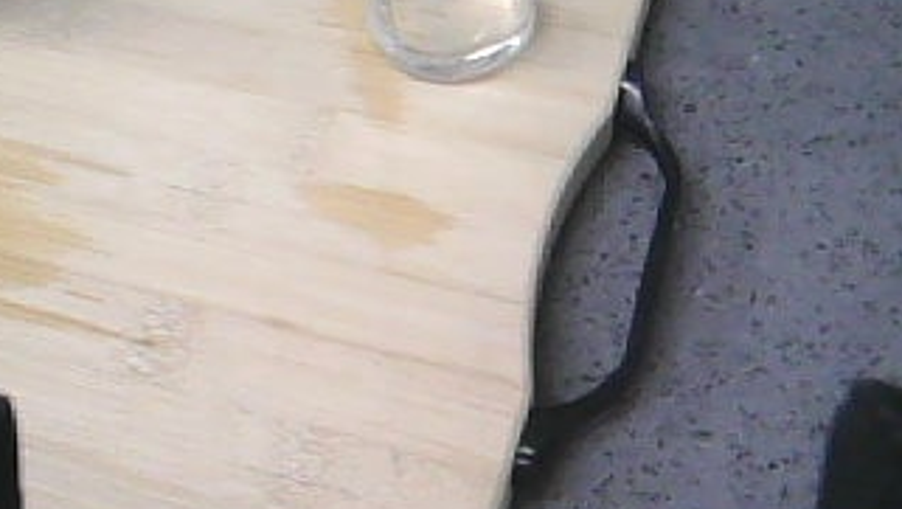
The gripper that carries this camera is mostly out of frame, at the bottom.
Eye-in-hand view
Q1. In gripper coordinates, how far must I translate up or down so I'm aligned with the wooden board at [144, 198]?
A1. 64 millimetres down

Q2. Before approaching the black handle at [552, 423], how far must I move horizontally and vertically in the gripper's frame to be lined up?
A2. 25 millimetres right / 96 millimetres down

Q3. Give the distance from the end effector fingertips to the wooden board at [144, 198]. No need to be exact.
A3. 224 millimetres

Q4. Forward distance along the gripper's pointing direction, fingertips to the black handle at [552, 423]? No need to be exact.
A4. 154 millimetres

